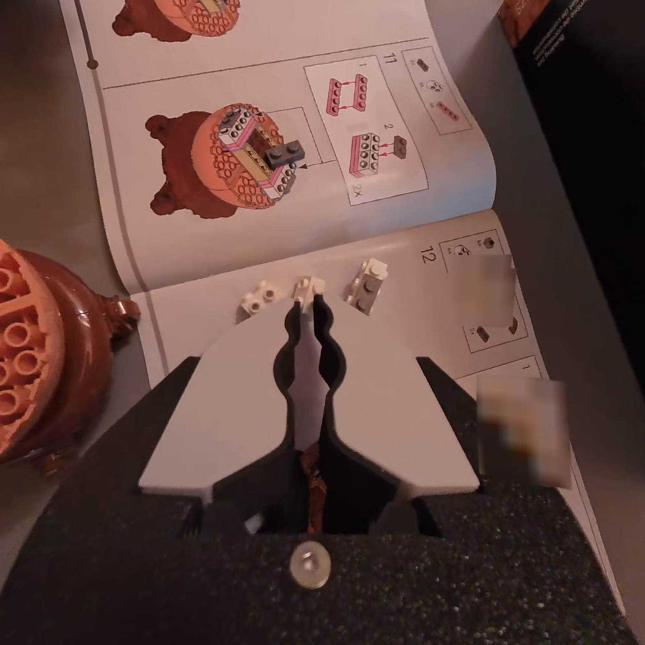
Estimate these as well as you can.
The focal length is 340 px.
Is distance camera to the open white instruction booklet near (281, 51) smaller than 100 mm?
No.
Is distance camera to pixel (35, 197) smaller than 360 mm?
Yes.
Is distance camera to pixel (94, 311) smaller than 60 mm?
No.
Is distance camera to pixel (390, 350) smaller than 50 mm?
No.
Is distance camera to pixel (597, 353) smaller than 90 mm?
No.
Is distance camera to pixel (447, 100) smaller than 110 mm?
No.
